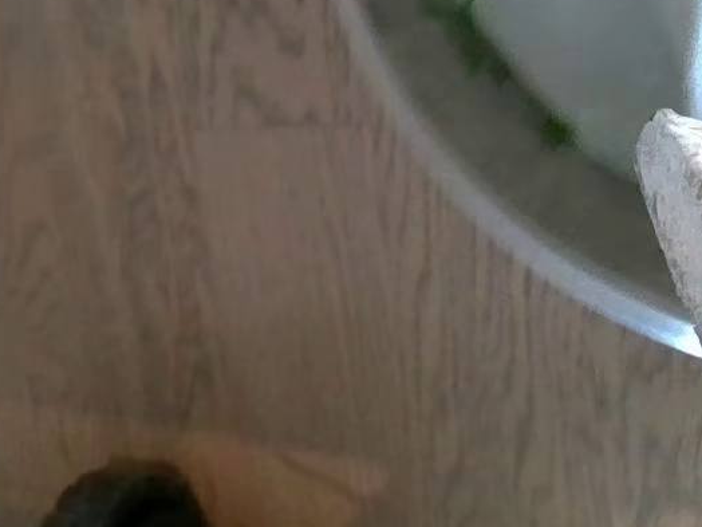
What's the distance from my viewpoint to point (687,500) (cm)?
It's 52.9cm away.
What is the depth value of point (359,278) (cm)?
Estimated at 55.4cm.
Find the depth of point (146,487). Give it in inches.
It's 25.0in away.
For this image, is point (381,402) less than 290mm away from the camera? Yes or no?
no
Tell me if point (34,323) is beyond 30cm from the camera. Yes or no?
yes
